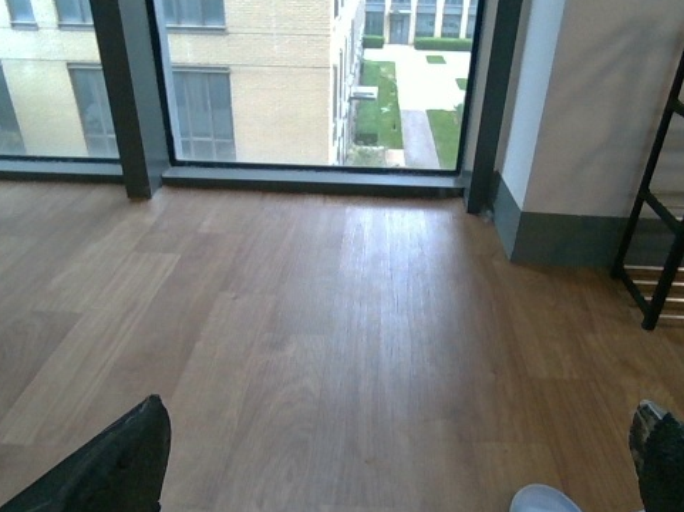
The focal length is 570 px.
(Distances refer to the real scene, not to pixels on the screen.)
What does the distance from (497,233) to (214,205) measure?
66.2 centimetres

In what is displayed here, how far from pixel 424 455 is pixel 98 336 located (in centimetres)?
56.2

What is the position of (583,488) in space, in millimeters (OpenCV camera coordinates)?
(293, 282, 665)

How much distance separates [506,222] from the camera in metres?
1.212

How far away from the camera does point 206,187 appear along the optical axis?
1505 millimetres

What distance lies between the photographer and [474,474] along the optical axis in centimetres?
68.3

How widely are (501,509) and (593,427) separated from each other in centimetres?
19.9

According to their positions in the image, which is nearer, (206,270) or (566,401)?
(566,401)

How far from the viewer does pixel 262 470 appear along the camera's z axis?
0.687 m

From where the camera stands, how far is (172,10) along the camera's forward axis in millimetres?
1427

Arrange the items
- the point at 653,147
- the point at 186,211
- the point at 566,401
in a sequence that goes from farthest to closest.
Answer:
the point at 186,211, the point at 653,147, the point at 566,401

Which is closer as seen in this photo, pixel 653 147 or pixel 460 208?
pixel 653 147

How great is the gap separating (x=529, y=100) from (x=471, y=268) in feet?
1.099

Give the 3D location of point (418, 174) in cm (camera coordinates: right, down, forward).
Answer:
(20.3, -21.3, 151.6)

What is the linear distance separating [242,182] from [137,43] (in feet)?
1.320

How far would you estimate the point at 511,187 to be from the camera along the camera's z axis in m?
1.196

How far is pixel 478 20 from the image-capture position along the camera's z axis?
1364 mm

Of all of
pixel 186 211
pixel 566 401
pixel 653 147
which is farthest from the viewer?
pixel 186 211

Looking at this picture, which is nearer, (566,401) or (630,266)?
(566,401)

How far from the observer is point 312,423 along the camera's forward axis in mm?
755

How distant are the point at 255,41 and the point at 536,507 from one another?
4.075ft

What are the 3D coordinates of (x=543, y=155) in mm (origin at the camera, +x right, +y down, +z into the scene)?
(370, -183, 1053)

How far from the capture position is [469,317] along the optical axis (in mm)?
968
